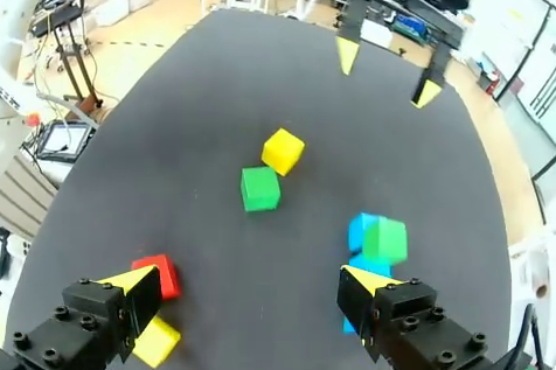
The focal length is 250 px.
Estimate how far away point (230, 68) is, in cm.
35.4
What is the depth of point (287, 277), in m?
0.207
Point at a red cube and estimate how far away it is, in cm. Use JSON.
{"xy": [169, 279], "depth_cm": 16.6}
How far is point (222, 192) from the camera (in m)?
0.243
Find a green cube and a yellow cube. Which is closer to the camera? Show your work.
Green cube: pixel (259, 186), depth ≈ 21.8 cm
Yellow cube: pixel (283, 147), depth ≈ 24.4 cm
Depths: 21.8 < 24.4
Closer: green cube
